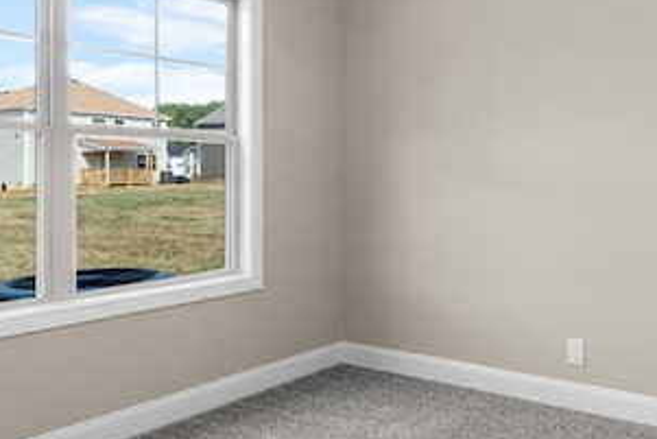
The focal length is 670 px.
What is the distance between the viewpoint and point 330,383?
13.3 ft

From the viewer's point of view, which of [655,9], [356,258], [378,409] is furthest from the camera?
[356,258]

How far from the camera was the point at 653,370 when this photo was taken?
307 cm

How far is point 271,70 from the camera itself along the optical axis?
3952 millimetres

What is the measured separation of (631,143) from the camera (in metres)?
3.09

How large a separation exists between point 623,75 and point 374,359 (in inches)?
89.9

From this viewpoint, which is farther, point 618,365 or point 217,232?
point 217,232

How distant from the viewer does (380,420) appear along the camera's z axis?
3396 mm

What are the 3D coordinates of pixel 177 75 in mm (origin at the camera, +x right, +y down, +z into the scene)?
(-744, -749, 3698)

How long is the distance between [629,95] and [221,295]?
2.35 meters

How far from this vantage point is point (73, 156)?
330 cm

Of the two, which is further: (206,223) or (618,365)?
(206,223)

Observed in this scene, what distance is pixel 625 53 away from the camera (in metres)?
3.09

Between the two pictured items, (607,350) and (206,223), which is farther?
(206,223)

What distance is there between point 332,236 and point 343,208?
0.65 feet

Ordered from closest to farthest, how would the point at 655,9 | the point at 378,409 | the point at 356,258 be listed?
the point at 655,9 → the point at 378,409 → the point at 356,258

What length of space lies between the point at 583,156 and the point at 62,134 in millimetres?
2435

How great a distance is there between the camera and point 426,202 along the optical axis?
4.00 meters

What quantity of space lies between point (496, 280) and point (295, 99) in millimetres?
1590

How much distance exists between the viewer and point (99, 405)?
10.9ft

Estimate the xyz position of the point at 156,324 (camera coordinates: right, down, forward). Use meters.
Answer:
(-0.80, 0.50, 3.53)

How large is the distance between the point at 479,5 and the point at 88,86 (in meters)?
2.02

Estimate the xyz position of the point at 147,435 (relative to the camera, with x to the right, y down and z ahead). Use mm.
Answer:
(-800, 997, 3415)
